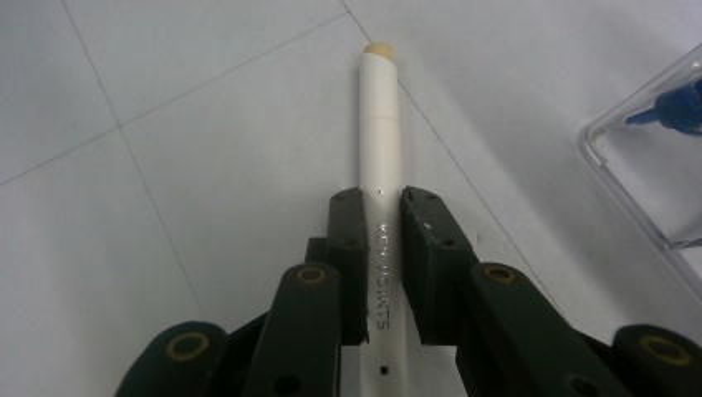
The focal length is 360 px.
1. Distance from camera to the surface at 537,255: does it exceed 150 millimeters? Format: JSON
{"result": false}
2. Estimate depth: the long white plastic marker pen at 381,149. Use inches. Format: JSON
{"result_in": 3.7}
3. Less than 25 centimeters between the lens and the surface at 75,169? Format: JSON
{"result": true}
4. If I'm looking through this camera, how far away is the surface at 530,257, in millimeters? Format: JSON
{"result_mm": 109}
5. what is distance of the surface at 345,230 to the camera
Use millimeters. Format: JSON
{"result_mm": 77}
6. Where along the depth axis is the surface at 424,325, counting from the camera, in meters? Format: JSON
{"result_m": 0.075}
